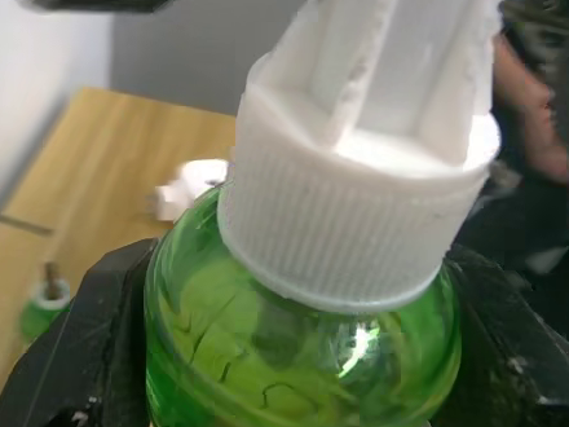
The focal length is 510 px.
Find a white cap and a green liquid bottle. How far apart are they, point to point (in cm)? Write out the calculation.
White cap: at (369, 136), depth ≈ 5.4 cm
Green liquid bottle: at (285, 403), depth ≈ 6.0 cm
Gap in the image plane ≈ 3.2 cm
Depth gap = 6.0 − 5.4 = 0.6 cm
Straight-line distance = √(gap in the image plane² + depth gap²) = √(3.2² + 0.6²) = 3.3 cm
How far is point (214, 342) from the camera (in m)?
0.062
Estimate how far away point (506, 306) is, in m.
0.068
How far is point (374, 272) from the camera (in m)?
0.056
